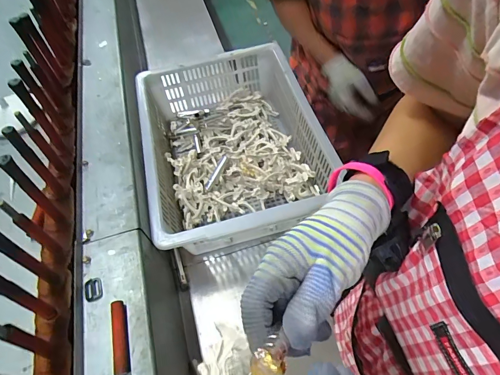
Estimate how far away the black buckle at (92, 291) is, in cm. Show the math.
Opposite edges: (93, 278), (93, 301)
True span ≈ 3.3 cm
Apparent span = 301 - 278 = 23 px
Focal length ≈ 350 px
Depth = focal length · true span / apparent span = 350 · 3.3 / 23 = 50.2 cm
